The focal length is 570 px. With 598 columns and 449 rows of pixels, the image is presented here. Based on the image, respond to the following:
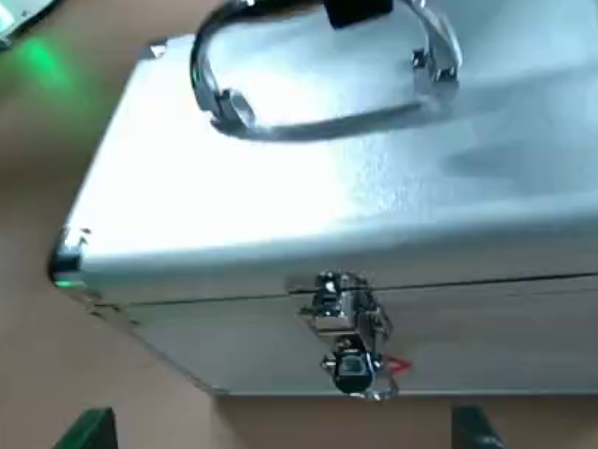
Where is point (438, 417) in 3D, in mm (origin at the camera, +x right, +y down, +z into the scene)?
(76, 105, 309)

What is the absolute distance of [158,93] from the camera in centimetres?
29.5

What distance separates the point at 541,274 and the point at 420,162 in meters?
0.058

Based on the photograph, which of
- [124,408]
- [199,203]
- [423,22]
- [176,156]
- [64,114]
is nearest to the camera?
[423,22]

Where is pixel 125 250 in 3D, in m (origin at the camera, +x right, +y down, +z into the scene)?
(-0.072, 0.011, 0.239)

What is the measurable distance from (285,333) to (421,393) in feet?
0.321

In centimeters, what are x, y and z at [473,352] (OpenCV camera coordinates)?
(7.9, 5.8, 25.6)

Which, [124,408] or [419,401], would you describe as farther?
[124,408]

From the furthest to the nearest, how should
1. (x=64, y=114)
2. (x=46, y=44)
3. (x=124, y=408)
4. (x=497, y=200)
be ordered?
1. (x=46, y=44)
2. (x=64, y=114)
3. (x=124, y=408)
4. (x=497, y=200)

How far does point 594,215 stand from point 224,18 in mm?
161

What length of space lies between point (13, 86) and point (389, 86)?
0.632 metres

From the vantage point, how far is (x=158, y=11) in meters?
0.697

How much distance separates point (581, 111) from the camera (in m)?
0.196

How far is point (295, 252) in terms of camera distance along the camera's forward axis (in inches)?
8.34

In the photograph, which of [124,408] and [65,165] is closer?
[124,408]

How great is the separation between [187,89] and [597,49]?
18.6cm

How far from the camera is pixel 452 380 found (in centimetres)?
28.7

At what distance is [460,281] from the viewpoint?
0.206 m

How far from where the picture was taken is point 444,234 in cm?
19.2

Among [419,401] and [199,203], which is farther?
[419,401]

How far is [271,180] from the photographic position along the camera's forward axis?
0.232 m

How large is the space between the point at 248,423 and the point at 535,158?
0.784 feet

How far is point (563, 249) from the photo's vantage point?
18.2cm
